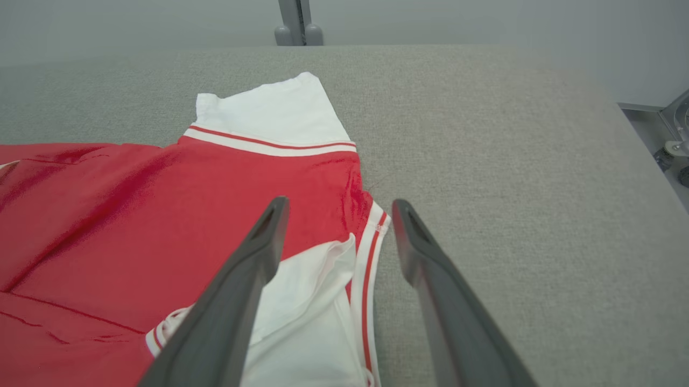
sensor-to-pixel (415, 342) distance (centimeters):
17.2
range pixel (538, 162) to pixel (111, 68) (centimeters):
52.4
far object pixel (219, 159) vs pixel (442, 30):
pixel (442, 30)
